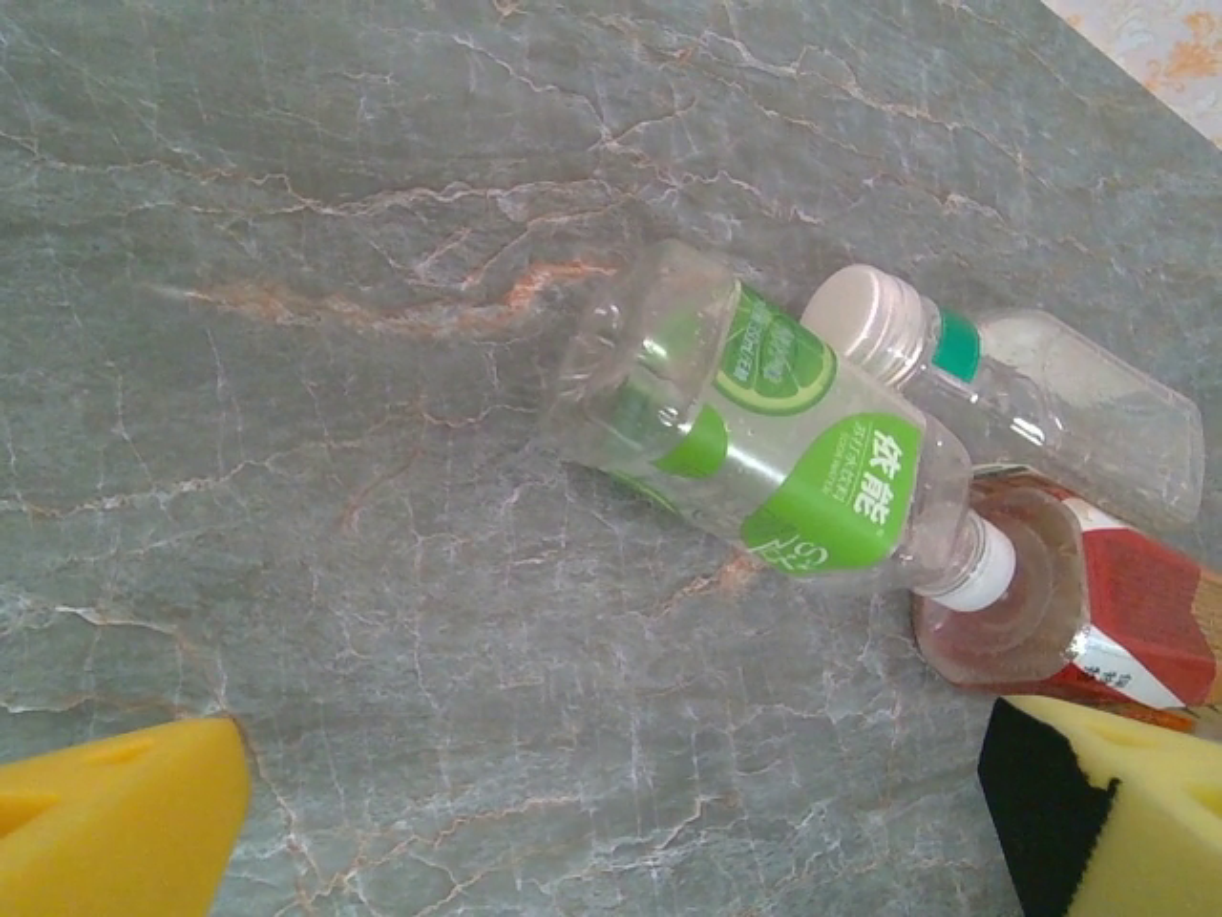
depth reading for the white-capped bottle located at (1033,396)	9.9 inches
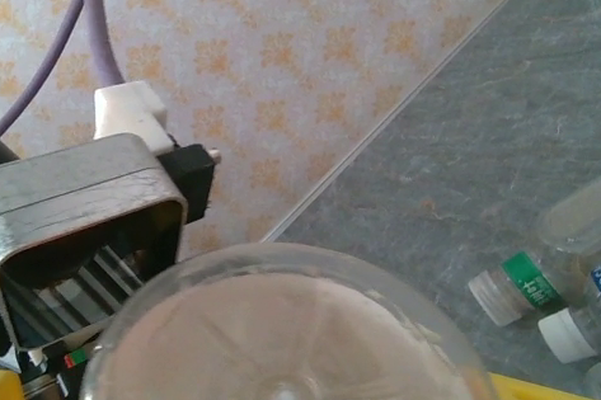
depth reading for the wallpaper	27.2 inches
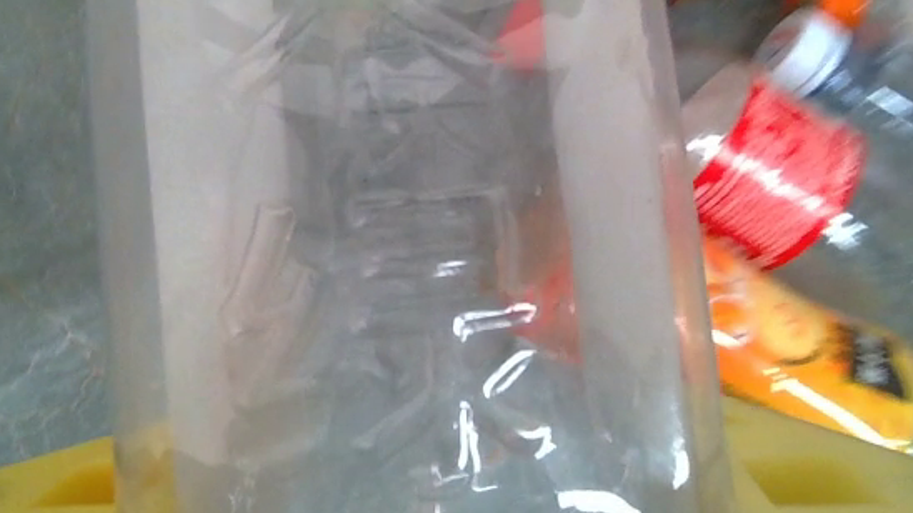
depth reading for the red label located at (783,174)	8.3 inches
